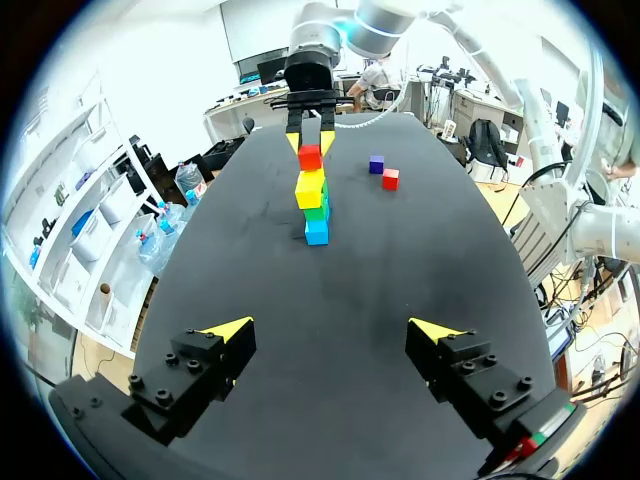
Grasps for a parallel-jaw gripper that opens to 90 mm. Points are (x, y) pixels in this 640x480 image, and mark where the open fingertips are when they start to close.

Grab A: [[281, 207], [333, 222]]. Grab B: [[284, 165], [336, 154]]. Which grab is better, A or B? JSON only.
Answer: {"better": "B", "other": "slips"}

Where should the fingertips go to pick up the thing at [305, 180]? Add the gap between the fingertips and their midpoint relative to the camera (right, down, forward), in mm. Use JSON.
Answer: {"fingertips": [[286, 202], [340, 190]], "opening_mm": 84, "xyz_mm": [-25, -73, 314]}

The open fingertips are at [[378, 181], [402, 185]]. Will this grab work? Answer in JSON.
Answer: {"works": true}

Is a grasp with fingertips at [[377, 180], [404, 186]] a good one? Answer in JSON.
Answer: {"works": true}

